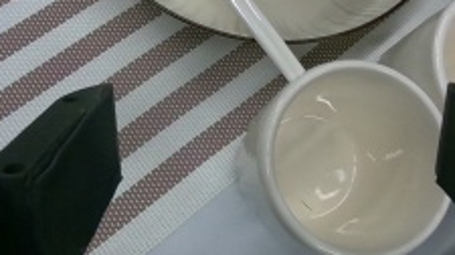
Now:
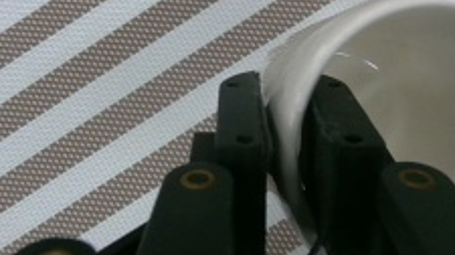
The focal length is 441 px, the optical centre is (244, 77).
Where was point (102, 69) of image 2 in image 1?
out of view
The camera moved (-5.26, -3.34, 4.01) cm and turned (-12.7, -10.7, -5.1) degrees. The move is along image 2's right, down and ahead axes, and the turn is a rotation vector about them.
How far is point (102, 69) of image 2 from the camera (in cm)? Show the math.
Match in image 1: out of view, so can't triangulate
Depth by eye ≈ 16.1 cm
